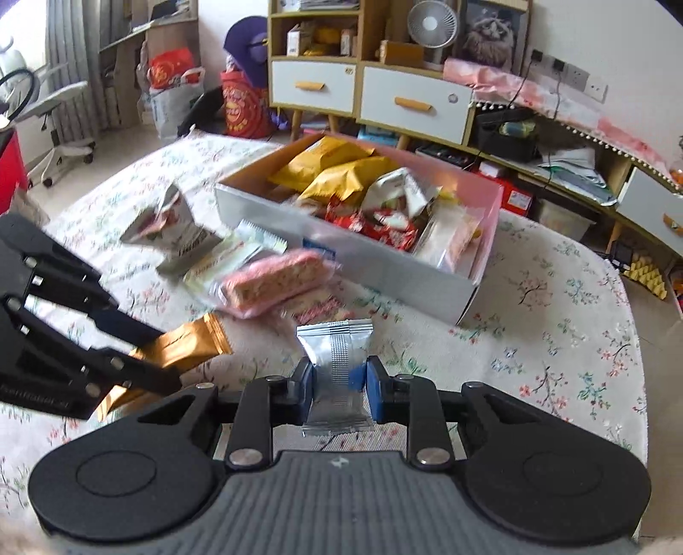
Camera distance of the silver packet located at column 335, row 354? 13.1 cm
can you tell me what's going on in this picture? a black gripper is holding a small wrapped packet over a table with a flowery tablecloth, with more snacks and a box of them nearby and another black gripper at the left.
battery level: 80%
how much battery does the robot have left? the battery is at 80%.
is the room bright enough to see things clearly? yes, the room is well lit and most things are easy to make out.
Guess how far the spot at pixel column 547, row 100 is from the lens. 66.7 cm
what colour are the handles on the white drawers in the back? they're a yellowish orange colour.
